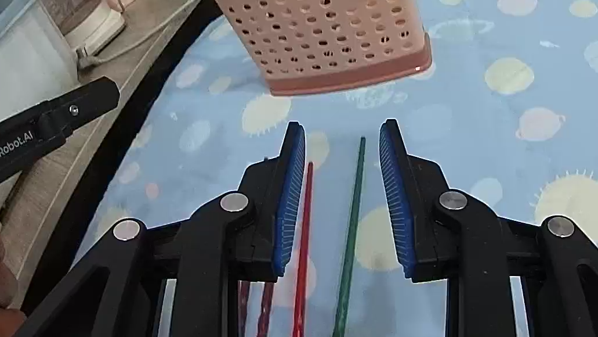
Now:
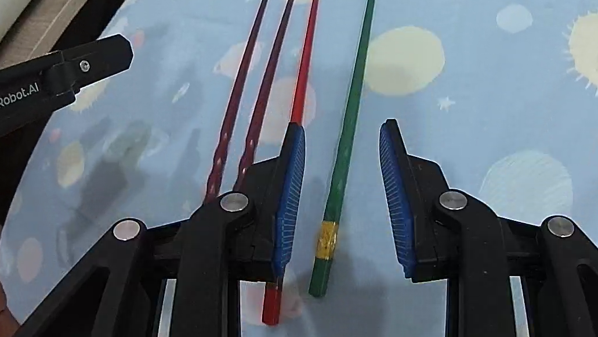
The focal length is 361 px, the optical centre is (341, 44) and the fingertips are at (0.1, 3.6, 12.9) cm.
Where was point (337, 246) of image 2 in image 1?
out of view
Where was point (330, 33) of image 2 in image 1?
[324, 209]
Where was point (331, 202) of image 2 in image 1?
out of view
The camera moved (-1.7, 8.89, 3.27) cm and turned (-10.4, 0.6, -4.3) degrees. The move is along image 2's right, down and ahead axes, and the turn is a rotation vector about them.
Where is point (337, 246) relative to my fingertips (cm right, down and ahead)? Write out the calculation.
In image 1: out of view, so can't triangulate
Depth by eye ≈ 15.8 cm
Right of the camera ≈ -0.2 cm
Down from the camera ≈ 9.9 cm
Offset = (right, down, depth) - fingertips = (-0.2, 9.9, 15.8) - (0.1, 3.6, 12.9) = (-0.3, 6.3, 2.9) cm
Between the fingers? no
